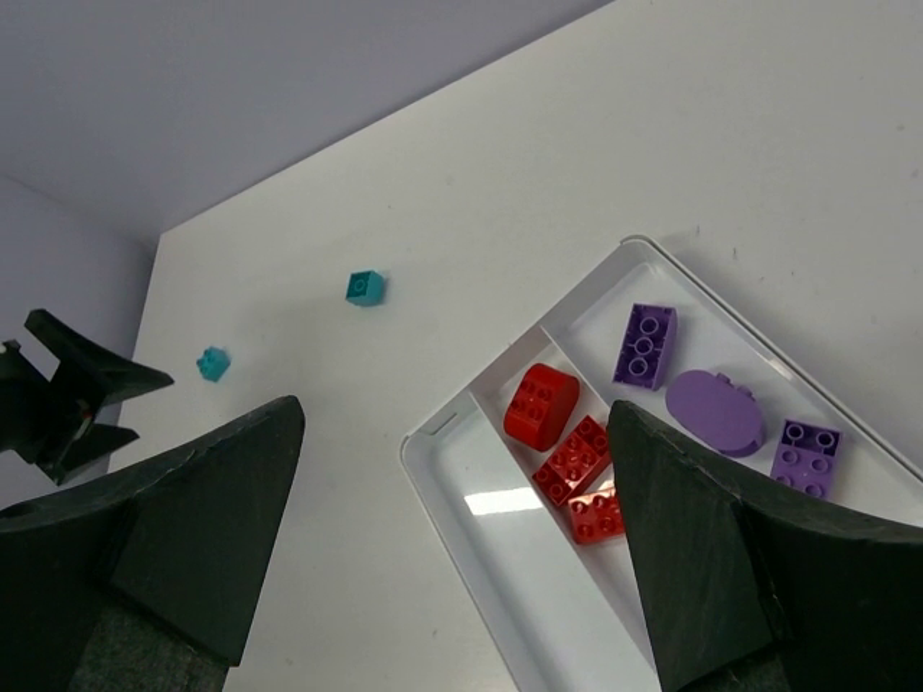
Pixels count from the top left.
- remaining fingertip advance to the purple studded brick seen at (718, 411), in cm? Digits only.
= 11.7
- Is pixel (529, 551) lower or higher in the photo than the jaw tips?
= Lower
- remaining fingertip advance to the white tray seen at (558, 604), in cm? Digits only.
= 3.4
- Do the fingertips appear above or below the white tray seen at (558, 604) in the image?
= Above
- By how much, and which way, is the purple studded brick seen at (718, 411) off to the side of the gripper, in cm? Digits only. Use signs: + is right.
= 16.1
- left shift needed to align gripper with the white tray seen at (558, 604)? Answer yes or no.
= No
